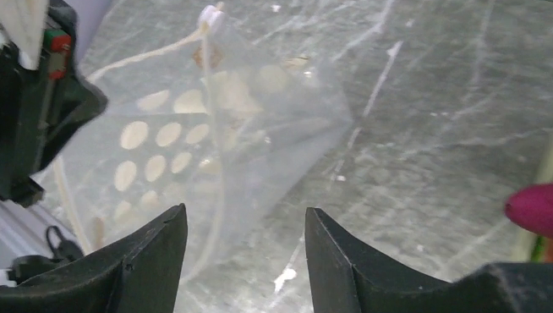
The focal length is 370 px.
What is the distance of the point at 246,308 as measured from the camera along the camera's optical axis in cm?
43.2

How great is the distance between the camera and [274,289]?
1.397ft

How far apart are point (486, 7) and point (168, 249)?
1.462 ft

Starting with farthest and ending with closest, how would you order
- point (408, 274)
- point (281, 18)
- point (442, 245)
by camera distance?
point (281, 18) > point (442, 245) > point (408, 274)

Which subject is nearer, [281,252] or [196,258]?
[281,252]

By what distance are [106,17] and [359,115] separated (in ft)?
1.621

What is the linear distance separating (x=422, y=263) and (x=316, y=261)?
303mm

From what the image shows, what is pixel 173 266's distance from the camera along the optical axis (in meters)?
0.127

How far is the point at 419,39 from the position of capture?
43.6 centimetres

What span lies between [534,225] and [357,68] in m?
0.266

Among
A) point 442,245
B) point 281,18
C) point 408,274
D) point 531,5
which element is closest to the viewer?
point 408,274

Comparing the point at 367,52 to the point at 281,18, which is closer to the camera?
the point at 367,52

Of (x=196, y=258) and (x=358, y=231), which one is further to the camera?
(x=196, y=258)

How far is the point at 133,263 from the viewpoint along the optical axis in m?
0.086

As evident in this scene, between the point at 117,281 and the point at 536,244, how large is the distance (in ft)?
1.161

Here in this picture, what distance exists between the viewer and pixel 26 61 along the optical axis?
5.13 inches

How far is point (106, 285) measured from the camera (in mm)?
71

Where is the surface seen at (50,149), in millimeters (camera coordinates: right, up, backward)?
(-133, 4, -209)

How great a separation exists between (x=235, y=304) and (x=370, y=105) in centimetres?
28.8

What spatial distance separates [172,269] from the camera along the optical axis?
0.125 m

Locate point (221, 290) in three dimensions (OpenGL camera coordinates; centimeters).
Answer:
(-6.8, -16.7, -44.9)

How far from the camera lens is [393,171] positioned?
0.411 meters

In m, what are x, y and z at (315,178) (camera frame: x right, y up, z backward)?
(0.046, -0.027, -0.440)
